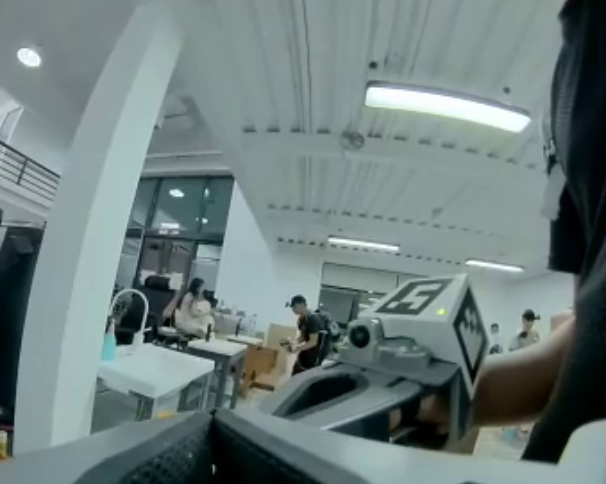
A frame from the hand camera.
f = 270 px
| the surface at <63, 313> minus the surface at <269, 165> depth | -273.1 cm. |
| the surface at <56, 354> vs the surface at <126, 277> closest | The surface at <56, 354>. |
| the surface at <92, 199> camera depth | 73.1 cm. |
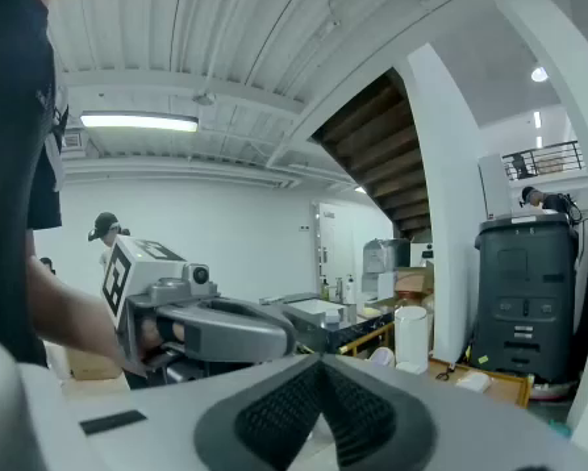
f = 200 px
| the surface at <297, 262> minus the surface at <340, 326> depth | 283.1 cm. |
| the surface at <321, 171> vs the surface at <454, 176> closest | The surface at <454, 176>. |
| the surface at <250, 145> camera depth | 292.2 cm. |
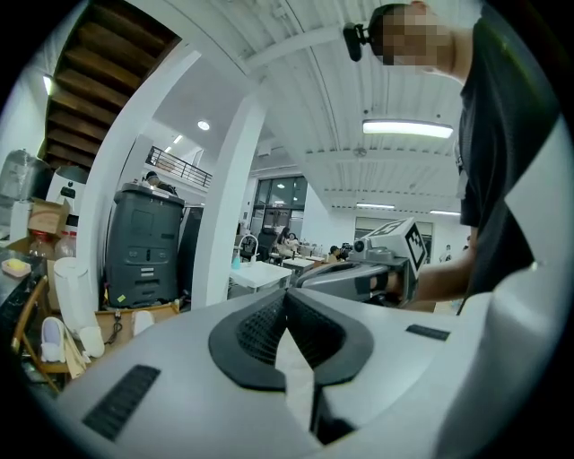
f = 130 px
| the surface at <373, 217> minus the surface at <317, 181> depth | 159.2 cm. |
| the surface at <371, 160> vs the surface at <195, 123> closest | The surface at <371, 160>. |
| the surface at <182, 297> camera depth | 103.6 cm. |
